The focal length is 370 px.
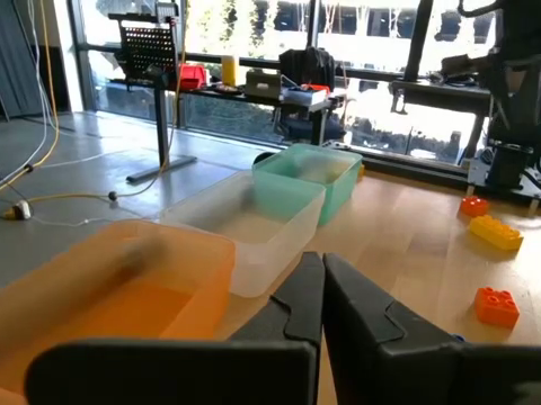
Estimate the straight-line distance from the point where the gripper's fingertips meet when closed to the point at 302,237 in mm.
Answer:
341

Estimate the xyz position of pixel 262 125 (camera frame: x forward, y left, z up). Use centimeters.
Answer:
(379.1, 8.3, 79.6)

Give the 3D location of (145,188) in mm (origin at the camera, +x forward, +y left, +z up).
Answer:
(2885, 965, 109)

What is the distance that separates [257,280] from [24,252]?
6.943 ft

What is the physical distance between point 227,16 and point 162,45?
1.52 m

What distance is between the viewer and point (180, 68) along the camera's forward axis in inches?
91.81

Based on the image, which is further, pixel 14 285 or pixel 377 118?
pixel 377 118

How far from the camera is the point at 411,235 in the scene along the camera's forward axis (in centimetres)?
50.4

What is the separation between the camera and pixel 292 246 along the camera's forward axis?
42.6cm

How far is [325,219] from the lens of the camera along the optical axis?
52.5 centimetres

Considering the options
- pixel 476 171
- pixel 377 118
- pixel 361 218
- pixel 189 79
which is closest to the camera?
pixel 361 218

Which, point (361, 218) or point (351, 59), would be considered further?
point (351, 59)

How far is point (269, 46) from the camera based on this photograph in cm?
341.7

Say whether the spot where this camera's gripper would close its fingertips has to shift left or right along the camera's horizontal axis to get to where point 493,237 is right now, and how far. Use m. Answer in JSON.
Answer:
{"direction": "right", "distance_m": 0.299}

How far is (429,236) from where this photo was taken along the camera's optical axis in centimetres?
50.4

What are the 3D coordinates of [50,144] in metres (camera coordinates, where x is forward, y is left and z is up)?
(3.719, 2.189, 0.577)

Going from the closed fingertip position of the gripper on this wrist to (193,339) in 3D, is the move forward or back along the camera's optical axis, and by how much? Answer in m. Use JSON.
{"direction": "forward", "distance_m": 0.176}

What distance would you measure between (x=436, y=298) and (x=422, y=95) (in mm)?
832

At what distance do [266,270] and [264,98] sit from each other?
5.736ft

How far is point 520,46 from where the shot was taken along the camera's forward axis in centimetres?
42.2

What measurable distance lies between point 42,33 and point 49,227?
3.20 meters

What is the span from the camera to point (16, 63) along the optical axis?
4.18 metres

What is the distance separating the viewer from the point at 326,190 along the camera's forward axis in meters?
0.51

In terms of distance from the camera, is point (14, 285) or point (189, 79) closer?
point (14, 285)

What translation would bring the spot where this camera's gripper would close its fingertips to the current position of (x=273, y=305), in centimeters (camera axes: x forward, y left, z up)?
(-3.8, 1.5, 0.0)

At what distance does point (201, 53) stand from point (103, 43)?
5.375 feet

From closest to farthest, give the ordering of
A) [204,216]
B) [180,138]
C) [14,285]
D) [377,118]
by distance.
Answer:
1. [14,285]
2. [204,216]
3. [377,118]
4. [180,138]
